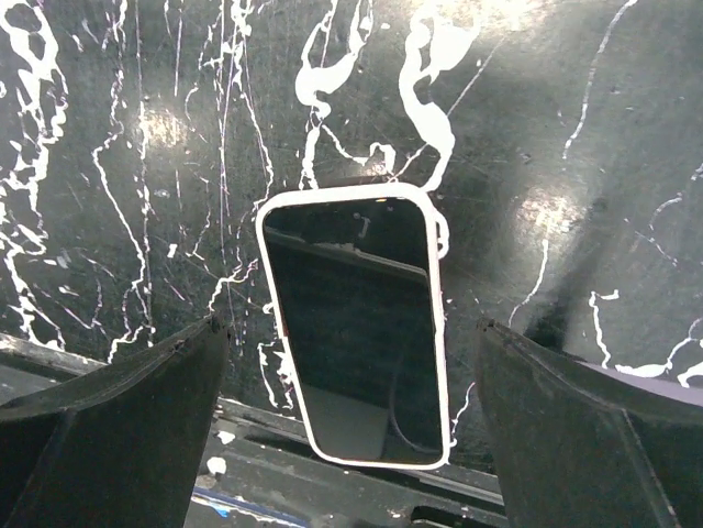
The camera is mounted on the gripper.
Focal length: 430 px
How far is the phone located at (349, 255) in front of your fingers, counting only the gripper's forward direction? ~40mm
